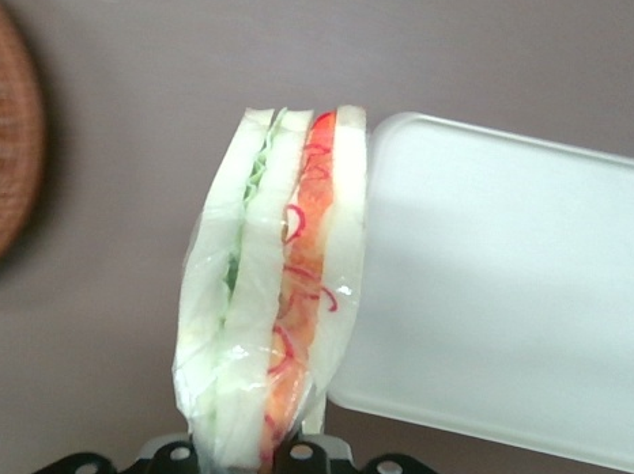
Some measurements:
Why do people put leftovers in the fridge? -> The cold slows the growth of bacteria, so the food stays safe to eat for longer.
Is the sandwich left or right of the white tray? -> Left
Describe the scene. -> A clear-wrapped sandwich with green and orange-red fillings is at the gripper in the lower middle of the view. A pale tray lies to its right on a plain grey-brown surface. Part of a round brown woven item shows at the left edge.
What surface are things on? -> A plain grey-brown surface
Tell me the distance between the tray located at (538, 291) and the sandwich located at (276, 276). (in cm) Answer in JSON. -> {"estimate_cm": 37.3}
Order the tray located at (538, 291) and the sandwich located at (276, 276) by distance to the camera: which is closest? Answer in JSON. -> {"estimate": "sandwich"}
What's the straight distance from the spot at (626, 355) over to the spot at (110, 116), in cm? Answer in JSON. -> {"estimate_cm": 49.3}
